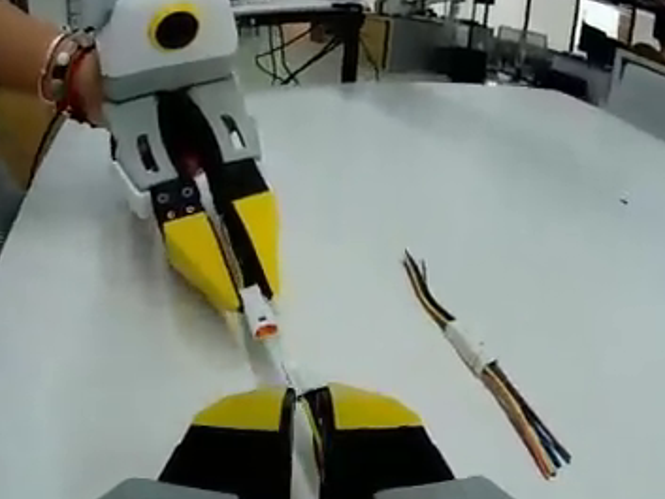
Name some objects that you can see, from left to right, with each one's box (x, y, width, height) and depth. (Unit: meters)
1. red bracelet: [57, 47, 39, 75], 0.233 m
2. multicolored wire bundle: [403, 250, 168, 230], 0.130 m
3. computer monitor: [578, 23, 38, 45], 3.351 m

